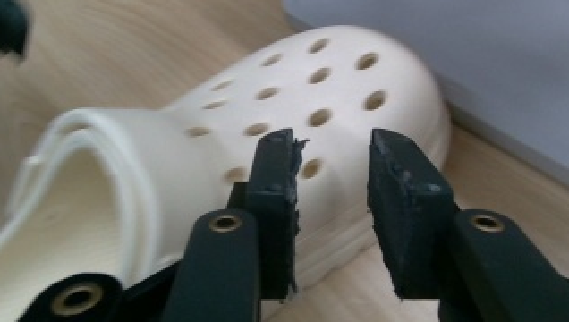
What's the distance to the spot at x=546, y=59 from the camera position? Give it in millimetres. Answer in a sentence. The spot at x=546, y=59 appears at a camera distance of 194 millimetres.
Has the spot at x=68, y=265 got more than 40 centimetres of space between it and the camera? Nope.
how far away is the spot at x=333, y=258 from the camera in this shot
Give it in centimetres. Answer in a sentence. Measured from the camera, the spot at x=333, y=258 is 17.1 centimetres away.
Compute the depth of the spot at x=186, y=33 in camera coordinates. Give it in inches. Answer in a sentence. The spot at x=186, y=33 lies at roughly 11.4 inches from the camera.
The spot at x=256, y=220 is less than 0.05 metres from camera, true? Nope.
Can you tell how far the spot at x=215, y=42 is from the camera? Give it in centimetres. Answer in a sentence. The z-distance from the camera to the spot at x=215, y=42 is 27.7 centimetres.
